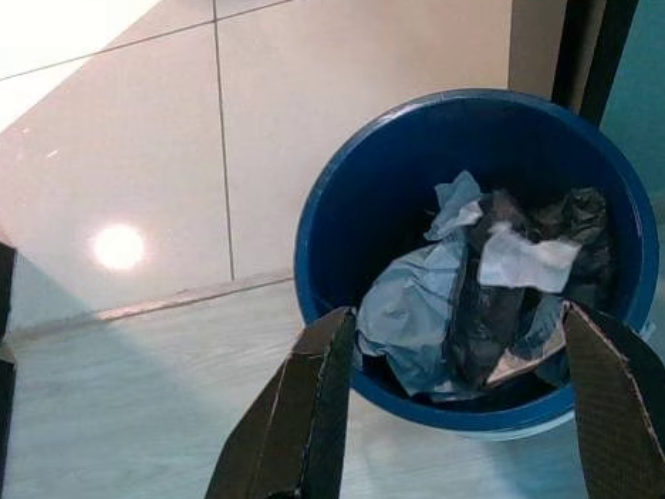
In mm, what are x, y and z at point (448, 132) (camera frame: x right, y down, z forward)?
(113, -113, 553)

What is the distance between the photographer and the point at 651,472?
0.224ft

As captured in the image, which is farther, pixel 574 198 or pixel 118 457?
pixel 118 457

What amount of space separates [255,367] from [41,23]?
0.752 m

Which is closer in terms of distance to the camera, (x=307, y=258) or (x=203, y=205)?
(x=307, y=258)

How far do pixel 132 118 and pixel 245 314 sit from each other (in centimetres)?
39.3

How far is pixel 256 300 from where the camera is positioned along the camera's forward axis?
807 mm

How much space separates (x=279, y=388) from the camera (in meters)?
0.083

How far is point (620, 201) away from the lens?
47.1 centimetres

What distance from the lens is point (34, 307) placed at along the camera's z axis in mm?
885

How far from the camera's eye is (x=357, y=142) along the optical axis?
51.5cm

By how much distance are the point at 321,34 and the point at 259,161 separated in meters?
0.233

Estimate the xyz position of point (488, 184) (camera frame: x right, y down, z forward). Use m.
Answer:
(0.166, -0.070, 0.603)

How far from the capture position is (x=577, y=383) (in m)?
0.100

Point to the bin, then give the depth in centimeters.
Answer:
(350, 194), 54.0 centimeters

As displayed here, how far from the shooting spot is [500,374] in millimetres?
547

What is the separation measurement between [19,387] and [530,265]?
2.387 ft
